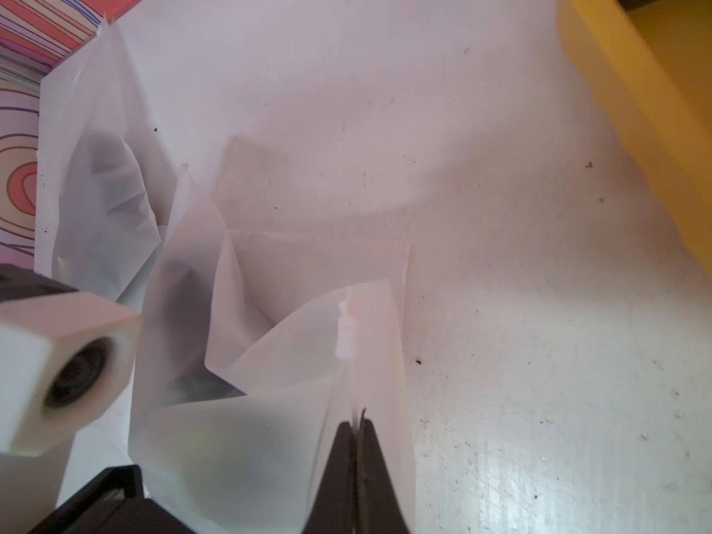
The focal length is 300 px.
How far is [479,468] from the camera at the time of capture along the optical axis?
0.165 meters

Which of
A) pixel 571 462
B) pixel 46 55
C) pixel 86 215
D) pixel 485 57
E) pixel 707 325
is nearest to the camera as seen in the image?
pixel 707 325

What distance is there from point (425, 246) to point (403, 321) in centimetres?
4.5

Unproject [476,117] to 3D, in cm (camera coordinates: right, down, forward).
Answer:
(6.9, -7.9, 17.0)

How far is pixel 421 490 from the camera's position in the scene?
181mm

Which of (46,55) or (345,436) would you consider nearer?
(345,436)

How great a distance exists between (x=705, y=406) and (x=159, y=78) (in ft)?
1.596

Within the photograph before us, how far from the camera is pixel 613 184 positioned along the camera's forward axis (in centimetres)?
13.9

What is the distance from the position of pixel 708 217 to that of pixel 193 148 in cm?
34.9

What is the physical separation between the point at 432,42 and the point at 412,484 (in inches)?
9.95

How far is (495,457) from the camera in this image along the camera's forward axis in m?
0.162

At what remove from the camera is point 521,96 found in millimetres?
159

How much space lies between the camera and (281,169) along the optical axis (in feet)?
0.788

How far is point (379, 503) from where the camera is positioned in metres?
0.064

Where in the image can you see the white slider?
[345, 333]

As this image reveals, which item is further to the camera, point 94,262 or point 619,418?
point 94,262

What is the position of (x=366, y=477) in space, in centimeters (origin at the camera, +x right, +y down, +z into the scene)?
(0.2, 4.6, 7.1)

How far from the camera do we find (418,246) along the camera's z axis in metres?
0.184
